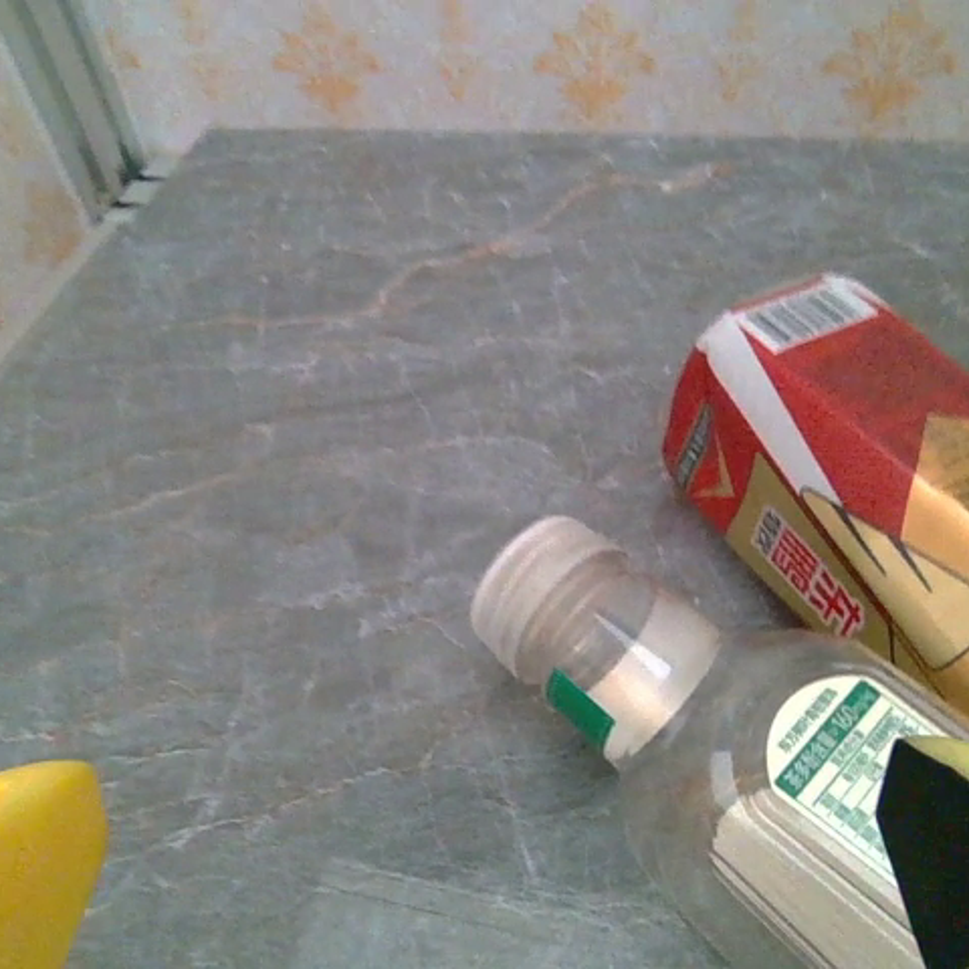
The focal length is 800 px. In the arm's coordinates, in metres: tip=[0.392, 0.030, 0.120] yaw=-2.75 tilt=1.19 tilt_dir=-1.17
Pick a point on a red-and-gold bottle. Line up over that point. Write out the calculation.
Red-and-gold bottle: at (895, 485)
Spot straight below the gripper: below the picture
Offset right in the picture ≈ 0.090 m
Offset up in the picture ≈ 0.084 m
Picture right, in the arm's axes = (cos(yaw), sin(yaw)) = (cos(-2.75), sin(-2.75)) = (-0.924, -0.382)
Picture up, in the arm's axes = (-sin(yaw), cos(yaw)) = (0.382, -0.924)
Move = offset right * picture right + offset up * picture up = 0.090 * (-0.924, -0.382) + 0.084 * (0.382, -0.924) = (-0.051, -0.112) m
New position = tip + move = (0.392, 0.030) + (-0.051, -0.112) = (0.341, -0.082) m
Distance to move = sqrt((-0.051)^2 + (-0.112)^2) = 0.123 m
Lined up before moving (within 0.02 m)? 0.123 >= 0.02, so no
